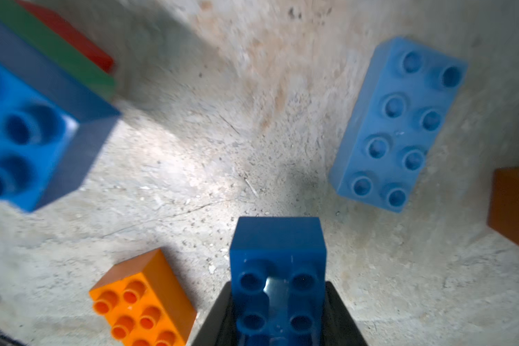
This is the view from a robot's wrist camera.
1. If you tore the picture into two strips with a vertical tear separating the dark blue brick near <278, 244> from the long light blue brick near <396, 125>, which strip would the dark blue brick near <278, 244> be on, the left or right strip?
(A) right (B) left
(B) left
2. Would the long light blue brick near <396, 125> have to move leftward in the image to sit directly above or below the dark blue brick near <278, 244>?
(A) yes (B) no
(A) yes
